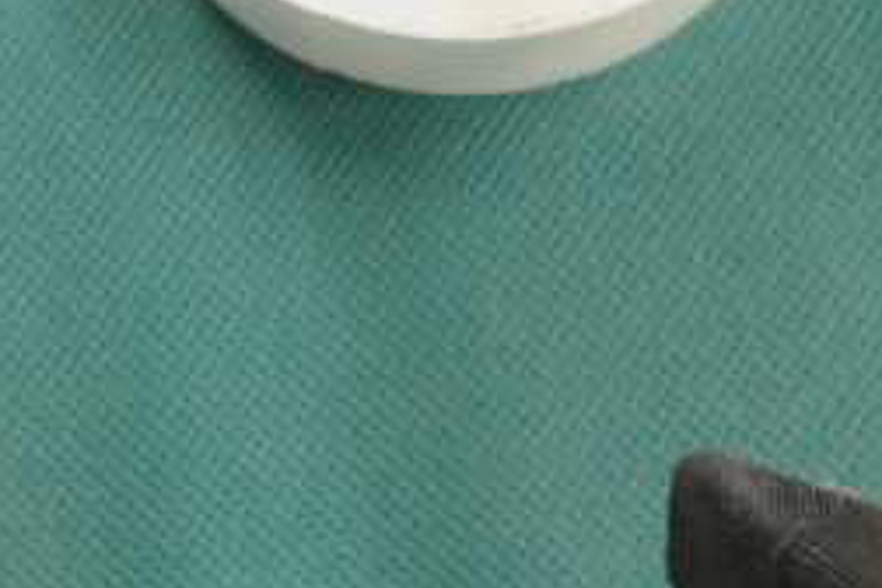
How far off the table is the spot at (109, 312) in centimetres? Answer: Its height is 0.0cm.
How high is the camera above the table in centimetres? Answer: It's 22.2cm up.
